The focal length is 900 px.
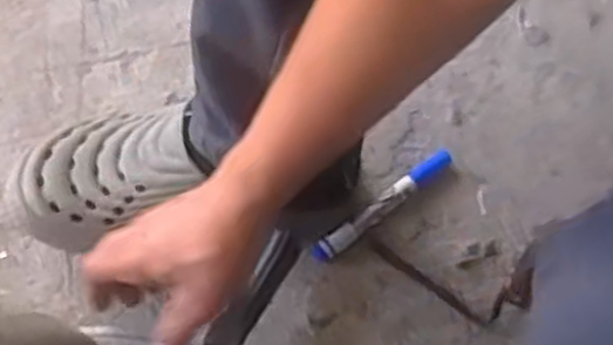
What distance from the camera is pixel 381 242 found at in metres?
0.756

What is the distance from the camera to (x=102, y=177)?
699mm

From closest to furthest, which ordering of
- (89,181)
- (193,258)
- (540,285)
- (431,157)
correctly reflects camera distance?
(540,285) → (193,258) → (89,181) → (431,157)

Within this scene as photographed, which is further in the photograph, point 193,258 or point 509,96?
point 509,96

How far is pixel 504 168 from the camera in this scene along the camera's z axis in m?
0.781

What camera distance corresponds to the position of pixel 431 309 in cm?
72.9

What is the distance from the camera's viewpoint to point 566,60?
0.823m

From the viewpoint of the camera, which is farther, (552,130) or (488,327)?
(552,130)

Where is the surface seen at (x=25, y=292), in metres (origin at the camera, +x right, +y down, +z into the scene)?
(-0.231, 0.099, 0.736)

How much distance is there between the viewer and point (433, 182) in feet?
2.529

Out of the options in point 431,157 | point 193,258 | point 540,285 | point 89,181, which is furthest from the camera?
point 431,157

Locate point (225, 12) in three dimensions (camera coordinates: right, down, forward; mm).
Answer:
(-49, -98, 553)

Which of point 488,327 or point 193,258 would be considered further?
point 488,327

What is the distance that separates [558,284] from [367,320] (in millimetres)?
371

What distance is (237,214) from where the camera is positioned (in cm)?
53.5

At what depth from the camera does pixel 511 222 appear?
75.9 cm

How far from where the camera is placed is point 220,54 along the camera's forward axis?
0.578 metres

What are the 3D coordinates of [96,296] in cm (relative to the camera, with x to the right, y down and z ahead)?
(-14.9, 8.8, 63.7)

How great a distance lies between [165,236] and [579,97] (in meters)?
0.422

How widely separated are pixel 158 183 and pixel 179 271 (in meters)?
0.141

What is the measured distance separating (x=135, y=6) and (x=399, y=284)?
1.193ft

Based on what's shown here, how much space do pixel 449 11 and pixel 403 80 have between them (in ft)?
0.178

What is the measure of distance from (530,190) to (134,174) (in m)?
0.332
